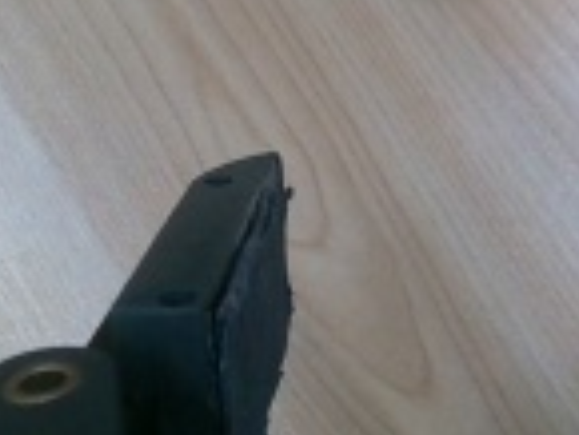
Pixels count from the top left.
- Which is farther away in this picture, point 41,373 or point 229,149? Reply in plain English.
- Point 229,149, by depth.
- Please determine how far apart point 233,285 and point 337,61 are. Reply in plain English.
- Roughly 118 mm in a straight line.
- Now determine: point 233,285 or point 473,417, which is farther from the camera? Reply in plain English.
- Point 473,417.
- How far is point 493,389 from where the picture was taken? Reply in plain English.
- It's roughly 174 mm from the lens.
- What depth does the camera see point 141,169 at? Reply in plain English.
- Point 141,169 sits about 186 mm away.
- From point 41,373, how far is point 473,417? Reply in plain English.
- It comes to 120 mm.
